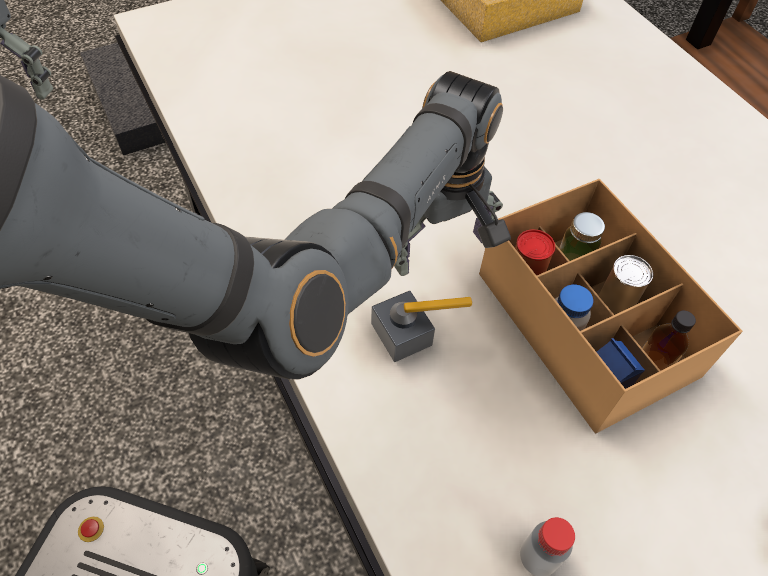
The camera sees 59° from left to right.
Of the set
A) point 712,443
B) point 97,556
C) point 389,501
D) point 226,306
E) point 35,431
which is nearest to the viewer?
point 226,306

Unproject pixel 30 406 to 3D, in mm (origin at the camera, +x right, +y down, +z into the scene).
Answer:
(-881, 295, 1703)

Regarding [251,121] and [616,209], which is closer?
[616,209]

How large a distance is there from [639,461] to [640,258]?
0.26 metres

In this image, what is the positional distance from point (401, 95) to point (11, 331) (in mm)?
1273

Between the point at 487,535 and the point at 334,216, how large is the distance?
1.527ft

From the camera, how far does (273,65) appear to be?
49.94 inches

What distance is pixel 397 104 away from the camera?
3.989ft

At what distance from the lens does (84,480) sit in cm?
160.1

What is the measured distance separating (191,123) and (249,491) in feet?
2.85

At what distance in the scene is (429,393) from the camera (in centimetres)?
89.3

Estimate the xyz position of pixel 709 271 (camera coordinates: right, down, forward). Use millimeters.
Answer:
(486, -25, 1020)

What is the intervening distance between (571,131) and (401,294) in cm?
48.8

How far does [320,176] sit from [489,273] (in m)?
0.33

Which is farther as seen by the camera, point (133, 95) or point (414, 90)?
point (133, 95)

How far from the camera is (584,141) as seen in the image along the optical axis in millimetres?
1174

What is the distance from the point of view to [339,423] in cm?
86.5

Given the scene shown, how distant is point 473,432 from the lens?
863mm

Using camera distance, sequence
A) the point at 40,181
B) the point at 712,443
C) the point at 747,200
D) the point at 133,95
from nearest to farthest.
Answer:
the point at 40,181 < the point at 712,443 < the point at 747,200 < the point at 133,95

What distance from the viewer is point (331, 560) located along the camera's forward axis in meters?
1.51

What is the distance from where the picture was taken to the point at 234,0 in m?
1.38

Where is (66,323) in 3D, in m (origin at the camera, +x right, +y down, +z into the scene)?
(-0.857, 0.096, 1.843)
